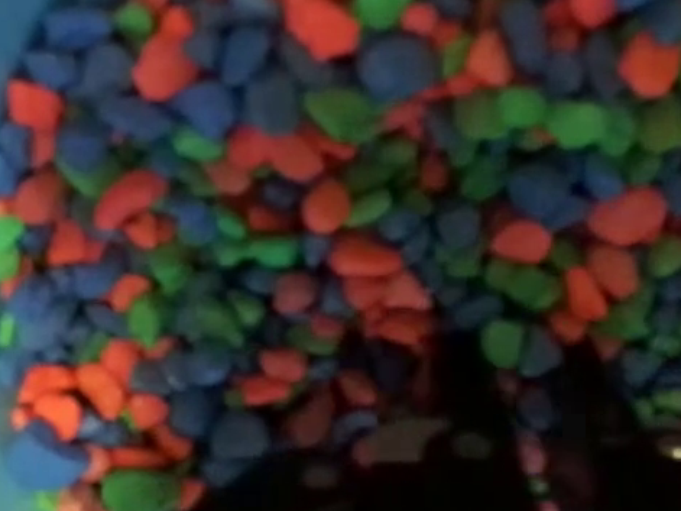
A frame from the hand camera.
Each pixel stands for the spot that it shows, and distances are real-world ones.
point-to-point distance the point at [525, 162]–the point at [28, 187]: 7 cm
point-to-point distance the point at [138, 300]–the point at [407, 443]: 4 cm
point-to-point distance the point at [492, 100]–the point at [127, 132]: 5 cm
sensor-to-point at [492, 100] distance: 13 cm
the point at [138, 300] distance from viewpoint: 15 cm
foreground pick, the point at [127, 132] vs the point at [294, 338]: the point at [127, 132]
